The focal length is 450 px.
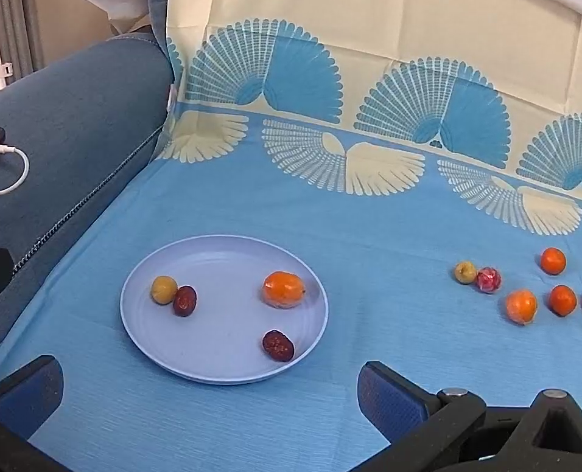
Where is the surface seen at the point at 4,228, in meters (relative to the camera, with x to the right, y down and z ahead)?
(-0.271, -0.010, 0.373)

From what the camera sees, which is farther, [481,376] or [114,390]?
[481,376]

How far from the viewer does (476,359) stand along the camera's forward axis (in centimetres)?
42.6

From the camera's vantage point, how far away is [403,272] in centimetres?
52.8

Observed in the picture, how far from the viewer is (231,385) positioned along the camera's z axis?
1.223 feet

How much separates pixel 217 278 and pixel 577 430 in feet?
1.393

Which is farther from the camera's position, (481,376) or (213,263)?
(213,263)

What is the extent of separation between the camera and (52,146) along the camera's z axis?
0.449m

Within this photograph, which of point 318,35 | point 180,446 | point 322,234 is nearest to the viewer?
point 180,446

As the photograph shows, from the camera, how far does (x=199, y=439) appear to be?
328 millimetres

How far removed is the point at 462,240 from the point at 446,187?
13.5 cm

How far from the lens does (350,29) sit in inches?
27.02

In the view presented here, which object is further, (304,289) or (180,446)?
(304,289)

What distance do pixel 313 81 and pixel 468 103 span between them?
26.4 cm

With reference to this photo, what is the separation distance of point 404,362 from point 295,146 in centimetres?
42.4

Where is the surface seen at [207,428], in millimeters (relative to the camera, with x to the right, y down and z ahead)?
(-63, 154, 337)

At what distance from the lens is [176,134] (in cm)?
73.9

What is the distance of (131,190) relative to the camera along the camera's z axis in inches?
23.22

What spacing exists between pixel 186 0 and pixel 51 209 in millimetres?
461

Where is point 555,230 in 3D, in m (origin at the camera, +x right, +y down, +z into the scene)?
(0.420, -0.012, 0.631)

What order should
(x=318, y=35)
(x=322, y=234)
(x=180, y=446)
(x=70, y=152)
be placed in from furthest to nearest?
(x=318, y=35), (x=322, y=234), (x=70, y=152), (x=180, y=446)

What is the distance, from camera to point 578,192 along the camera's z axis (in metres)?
0.724

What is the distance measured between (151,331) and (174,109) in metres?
0.456
